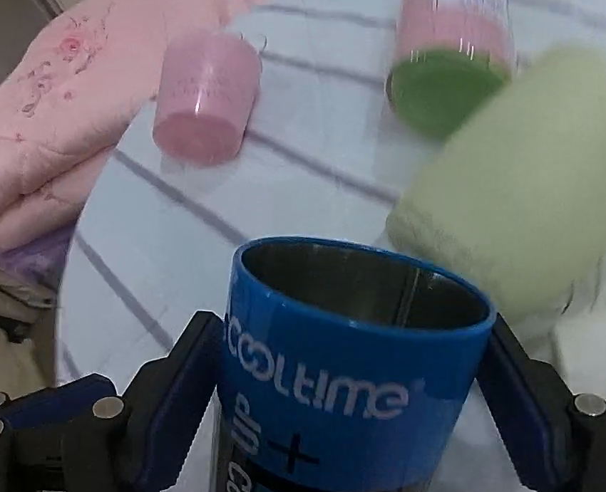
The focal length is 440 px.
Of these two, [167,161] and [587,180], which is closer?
[587,180]

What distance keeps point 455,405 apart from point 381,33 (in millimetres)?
268

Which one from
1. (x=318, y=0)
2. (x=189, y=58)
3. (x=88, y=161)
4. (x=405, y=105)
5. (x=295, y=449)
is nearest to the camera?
(x=295, y=449)

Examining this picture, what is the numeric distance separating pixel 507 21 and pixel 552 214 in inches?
5.03

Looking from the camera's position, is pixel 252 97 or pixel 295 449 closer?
pixel 295 449

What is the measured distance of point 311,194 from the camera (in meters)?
0.23

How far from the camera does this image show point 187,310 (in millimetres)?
224

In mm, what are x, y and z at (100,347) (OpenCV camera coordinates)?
(-118, 61, 233)

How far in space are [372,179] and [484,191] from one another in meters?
0.10

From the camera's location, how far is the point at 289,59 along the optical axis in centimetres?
30.3

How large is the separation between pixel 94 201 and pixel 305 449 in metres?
0.29

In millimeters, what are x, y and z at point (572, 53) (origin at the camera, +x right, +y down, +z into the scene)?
(97, -69, 127)

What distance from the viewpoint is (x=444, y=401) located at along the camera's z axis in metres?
0.08

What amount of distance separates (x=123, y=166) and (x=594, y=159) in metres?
0.30

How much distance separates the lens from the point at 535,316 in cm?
15.8

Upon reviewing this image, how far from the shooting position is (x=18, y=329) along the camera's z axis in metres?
0.71

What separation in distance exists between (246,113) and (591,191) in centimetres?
19.8

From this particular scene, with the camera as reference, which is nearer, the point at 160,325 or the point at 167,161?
the point at 160,325

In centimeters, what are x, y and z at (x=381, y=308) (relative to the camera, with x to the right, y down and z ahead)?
(2.2, 1.8, 12.5)

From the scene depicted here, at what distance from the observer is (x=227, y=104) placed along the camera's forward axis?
24.3 centimetres

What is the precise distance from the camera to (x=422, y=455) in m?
0.09

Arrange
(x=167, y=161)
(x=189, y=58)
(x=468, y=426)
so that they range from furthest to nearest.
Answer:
1. (x=167, y=161)
2. (x=189, y=58)
3. (x=468, y=426)

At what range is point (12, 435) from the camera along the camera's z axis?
7.0 centimetres
